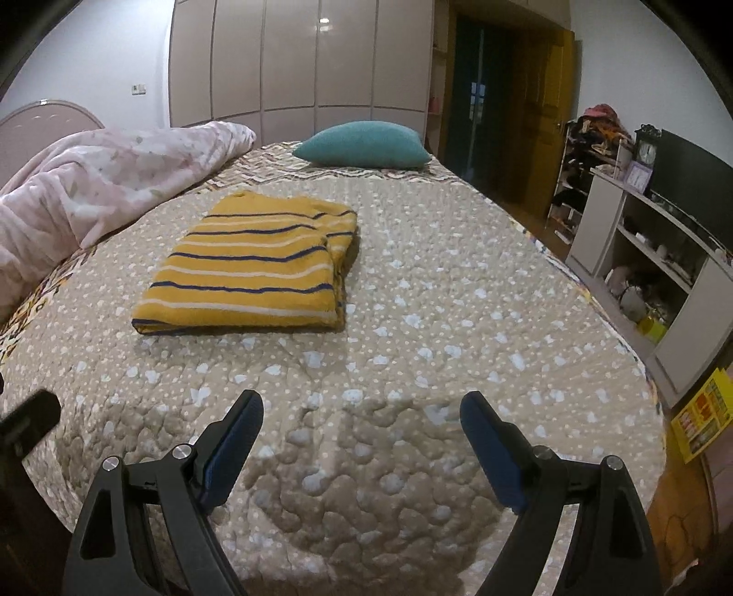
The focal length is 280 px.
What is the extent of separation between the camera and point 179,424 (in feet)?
0.529

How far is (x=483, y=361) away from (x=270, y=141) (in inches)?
90.36

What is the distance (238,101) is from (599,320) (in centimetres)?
245.8

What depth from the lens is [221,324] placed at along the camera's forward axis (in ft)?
0.711

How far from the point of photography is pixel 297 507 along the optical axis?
0.138m

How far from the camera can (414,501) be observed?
0.472 feet

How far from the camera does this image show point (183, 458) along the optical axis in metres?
0.064

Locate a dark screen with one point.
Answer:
(697, 170)

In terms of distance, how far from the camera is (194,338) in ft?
0.747

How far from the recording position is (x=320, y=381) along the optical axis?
20.4 cm

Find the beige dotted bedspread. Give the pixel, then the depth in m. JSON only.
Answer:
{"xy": [458, 294], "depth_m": 0.292}

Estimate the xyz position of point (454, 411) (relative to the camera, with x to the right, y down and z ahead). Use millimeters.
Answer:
(66, 68, 185)

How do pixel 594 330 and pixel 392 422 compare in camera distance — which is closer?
pixel 392 422

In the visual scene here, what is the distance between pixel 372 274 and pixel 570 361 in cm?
23.1

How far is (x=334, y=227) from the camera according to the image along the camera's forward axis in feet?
0.974

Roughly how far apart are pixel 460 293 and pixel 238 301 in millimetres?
221

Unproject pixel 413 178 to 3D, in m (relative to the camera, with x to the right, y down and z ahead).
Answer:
(0.145, -0.385, 0.713)

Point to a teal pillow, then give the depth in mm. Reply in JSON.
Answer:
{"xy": [367, 145], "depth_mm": 737}

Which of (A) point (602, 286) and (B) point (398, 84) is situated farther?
(B) point (398, 84)

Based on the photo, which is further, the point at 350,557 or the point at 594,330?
the point at 594,330

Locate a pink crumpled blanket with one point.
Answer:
[92, 174]
